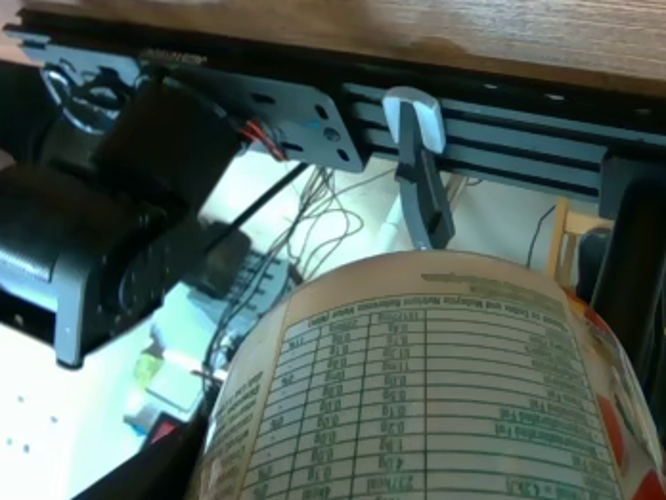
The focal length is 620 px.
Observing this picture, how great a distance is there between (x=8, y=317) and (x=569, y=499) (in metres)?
0.30

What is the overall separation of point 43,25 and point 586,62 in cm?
33.1

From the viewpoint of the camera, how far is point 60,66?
40.9cm

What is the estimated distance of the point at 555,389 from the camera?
2.91 inches

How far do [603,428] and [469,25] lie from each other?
0.21 meters

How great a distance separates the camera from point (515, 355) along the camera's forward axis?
0.08 metres

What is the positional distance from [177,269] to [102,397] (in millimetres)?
79

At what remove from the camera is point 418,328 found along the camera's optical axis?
0.08 m

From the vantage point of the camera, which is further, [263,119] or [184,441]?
[263,119]

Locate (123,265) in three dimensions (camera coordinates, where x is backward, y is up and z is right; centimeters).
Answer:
(-28.7, -0.6, -8.8)

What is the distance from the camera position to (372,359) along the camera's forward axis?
7.8 cm

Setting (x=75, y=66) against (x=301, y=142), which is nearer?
(x=301, y=142)

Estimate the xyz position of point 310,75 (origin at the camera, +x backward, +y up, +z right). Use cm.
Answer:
(-30.3, 8.4, -0.9)

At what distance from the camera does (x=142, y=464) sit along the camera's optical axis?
8.2 centimetres

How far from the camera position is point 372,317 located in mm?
83

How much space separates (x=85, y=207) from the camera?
28.6 cm

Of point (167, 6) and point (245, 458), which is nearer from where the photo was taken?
point (245, 458)
